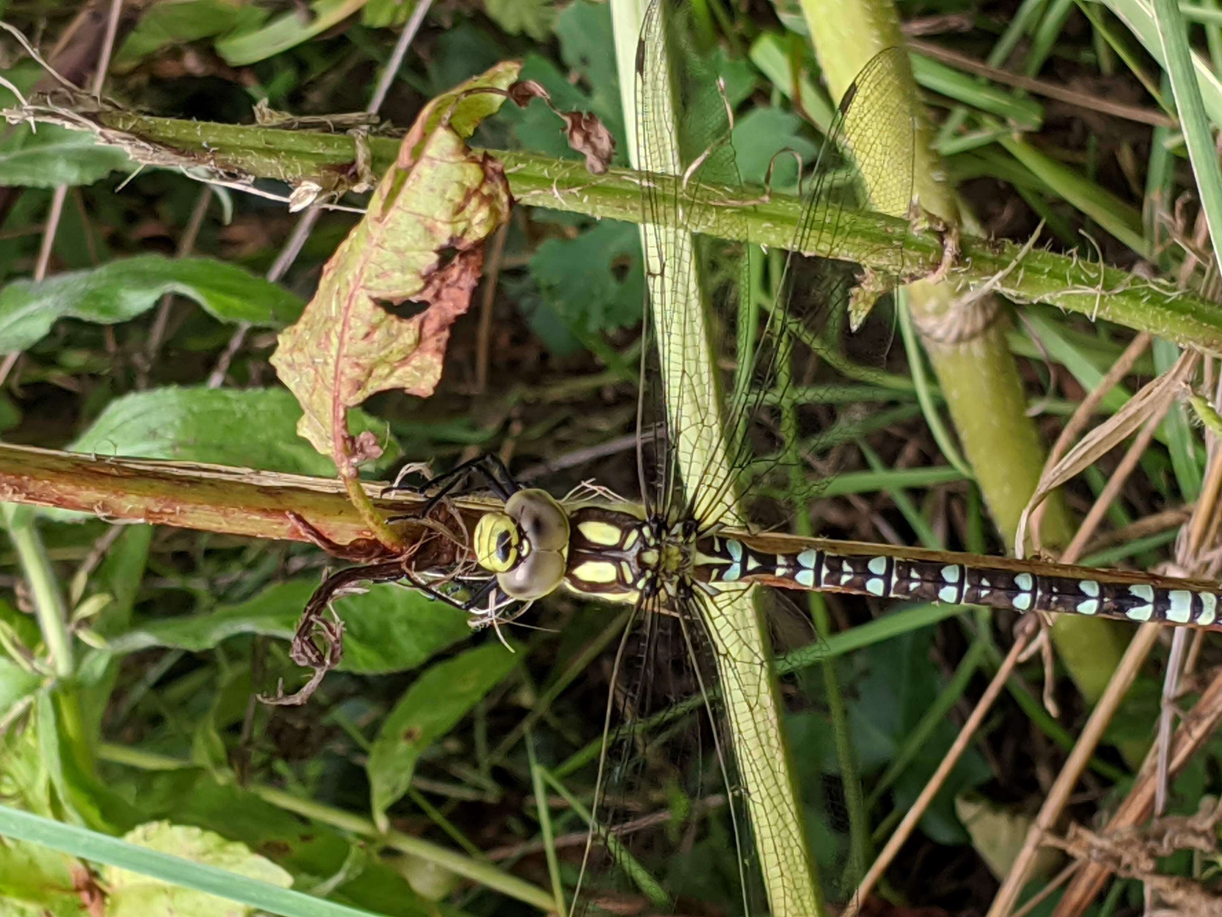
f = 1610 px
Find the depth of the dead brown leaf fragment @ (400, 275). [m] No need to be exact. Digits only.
0.13
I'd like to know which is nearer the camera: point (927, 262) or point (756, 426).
point (927, 262)
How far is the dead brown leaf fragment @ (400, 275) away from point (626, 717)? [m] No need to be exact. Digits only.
0.08
